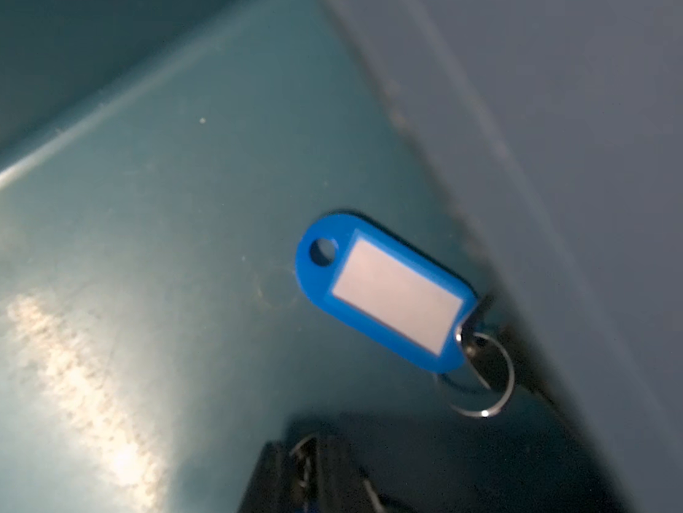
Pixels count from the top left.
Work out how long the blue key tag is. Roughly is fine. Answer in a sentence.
The real-world length of the blue key tag comes to approximately 0.04m.
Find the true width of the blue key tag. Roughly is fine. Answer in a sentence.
The blue key tag is roughly 0.02m across.
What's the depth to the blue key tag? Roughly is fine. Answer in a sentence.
Relative to the camera, the blue key tag sits at a depth of 0.10m.
